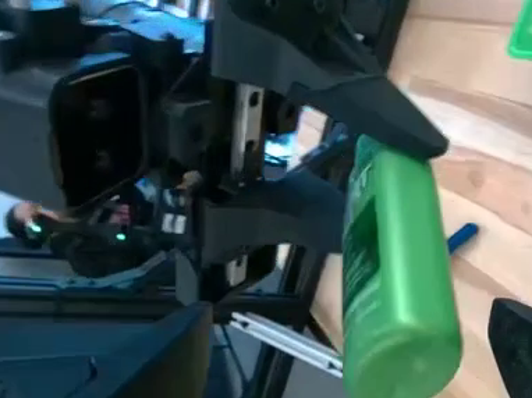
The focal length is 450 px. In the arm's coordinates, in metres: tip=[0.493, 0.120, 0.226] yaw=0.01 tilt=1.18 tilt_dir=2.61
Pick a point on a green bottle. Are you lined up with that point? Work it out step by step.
Green bottle: pixel (399, 306)
Going straight down, the gripper lands at: (361, 324)
Gap right in the image ≈ 0.015 m
Gap up in the image ≈ 0.004 m
Image right, in the arm's axes = (cos(yaw), sin(yaw)) = (cos(0.01), sin(0.01)) = (1.000, 0.010)
Image up, in the arm's axes = (-sin(yaw), cos(yaw)) = (-0.010, 1.000)
Move = gap right * image right + gap up * image up = 0.015 * (1.000, 0.010) + 0.004 * (-0.010, 1.000) = (0.015, 0.004) m
New position = tip + move = (0.493, 0.120) + (0.015, 0.004) = (0.508, 0.124) m
Distance to move = sqrt(0.015^2 + 0.004^2) = 0.016 m
Lined up (within 0.02 m)? 0.016 < 0.02, so yes
